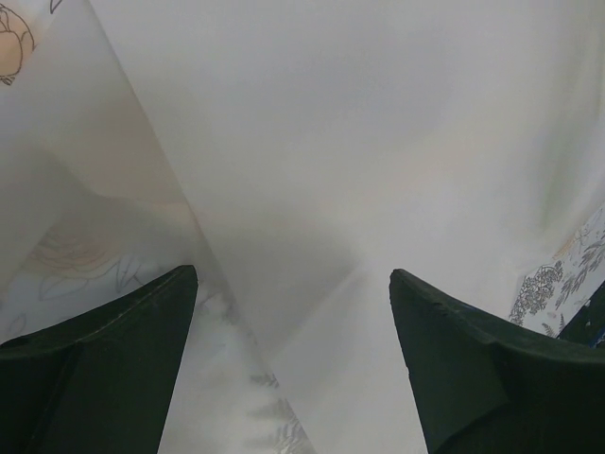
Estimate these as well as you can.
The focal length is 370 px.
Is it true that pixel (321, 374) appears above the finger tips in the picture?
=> No.
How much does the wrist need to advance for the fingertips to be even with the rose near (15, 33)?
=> About 0.028 meters.
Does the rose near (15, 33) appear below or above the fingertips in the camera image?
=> Above.
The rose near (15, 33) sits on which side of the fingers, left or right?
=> Left.
